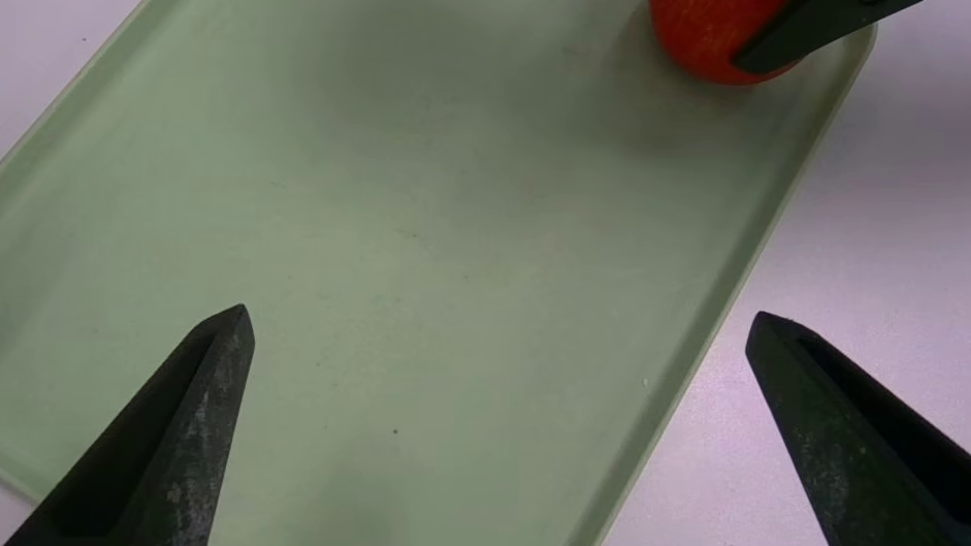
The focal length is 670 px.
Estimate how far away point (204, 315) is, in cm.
25.9
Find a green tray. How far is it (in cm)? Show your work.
Position in the image: (418, 162)
Edges: (82, 72), (673, 404)
Span in the image = sqrt((673 - 82)^2 + (404 - 72)^2) = 678 px
Actual span: about 27.3 cm
Depth = focal length * actual span / span in the image = 670 * 27.3 / 678 = 27.0 cm
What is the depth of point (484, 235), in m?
0.275
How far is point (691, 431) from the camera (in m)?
0.270
